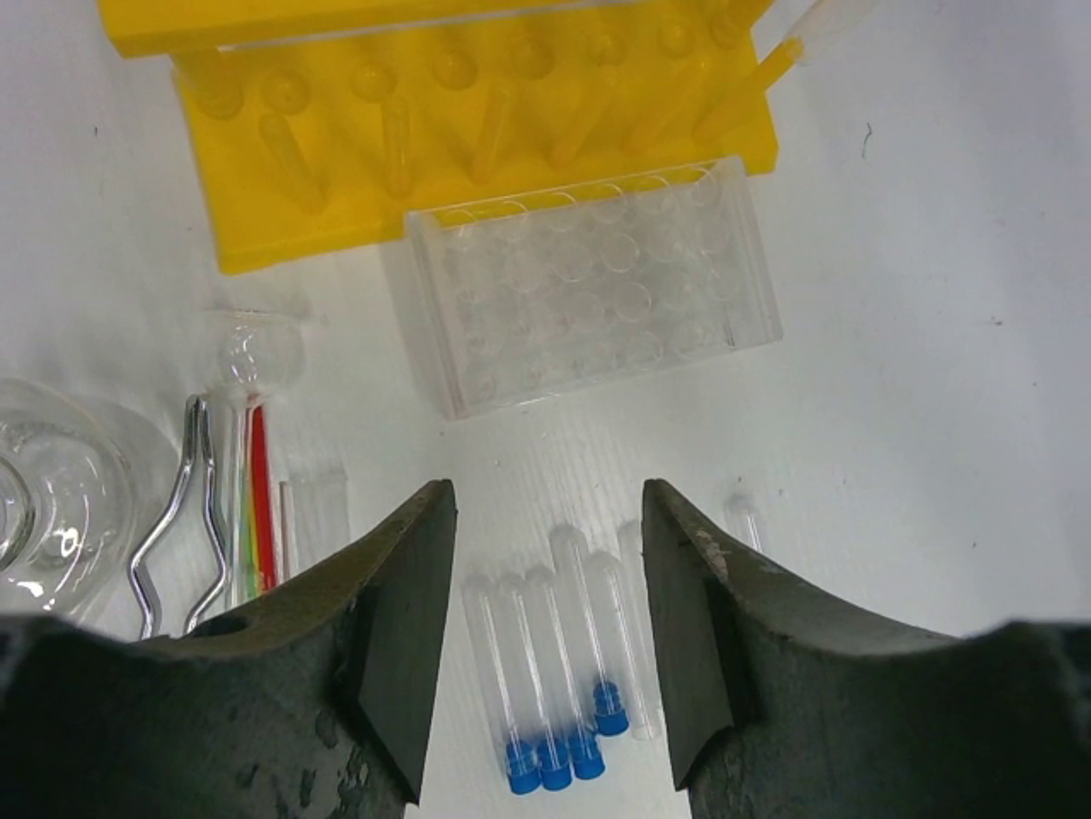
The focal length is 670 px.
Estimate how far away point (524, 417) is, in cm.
27.2
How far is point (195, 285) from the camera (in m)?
0.25
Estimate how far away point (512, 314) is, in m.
0.27
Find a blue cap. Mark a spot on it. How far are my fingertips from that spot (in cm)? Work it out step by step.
Where the fingertips would meet: pixel (545, 494), depth ≈ 14.9 cm
Blue cap: pixel (611, 720), depth ≈ 26.7 cm
Forward = object depth − fingertip depth = 26.7 − 14.9 = 11.8 cm
Right of the fingertips ≈ 2.4 cm
Down from the fingertips ≈ 10.7 cm
Total distance = √(forward² + right² + down²) = √(11.8² + 2.4² + 10.7²) = 16.1 cm
